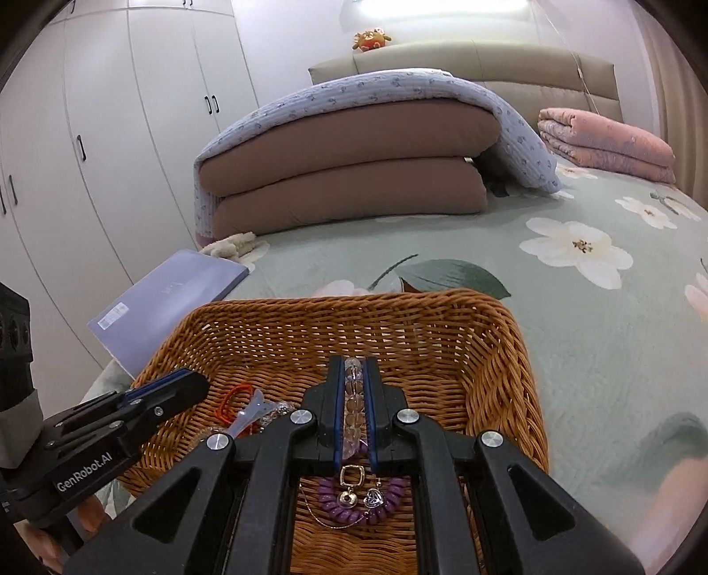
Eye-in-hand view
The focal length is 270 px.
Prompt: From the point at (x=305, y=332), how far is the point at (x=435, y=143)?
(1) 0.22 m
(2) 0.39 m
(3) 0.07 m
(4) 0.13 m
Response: (2) 0.39 m

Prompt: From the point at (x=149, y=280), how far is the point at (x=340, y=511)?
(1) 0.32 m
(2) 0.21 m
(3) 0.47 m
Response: (3) 0.47 m

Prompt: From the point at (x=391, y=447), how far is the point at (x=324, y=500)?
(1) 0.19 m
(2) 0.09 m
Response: (2) 0.09 m

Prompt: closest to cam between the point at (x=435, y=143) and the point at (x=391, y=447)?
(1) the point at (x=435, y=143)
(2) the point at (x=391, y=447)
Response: (2) the point at (x=391, y=447)

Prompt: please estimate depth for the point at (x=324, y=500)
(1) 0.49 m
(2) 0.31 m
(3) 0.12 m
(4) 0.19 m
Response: (3) 0.12 m

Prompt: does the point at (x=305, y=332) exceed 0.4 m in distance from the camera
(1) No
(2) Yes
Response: (1) No

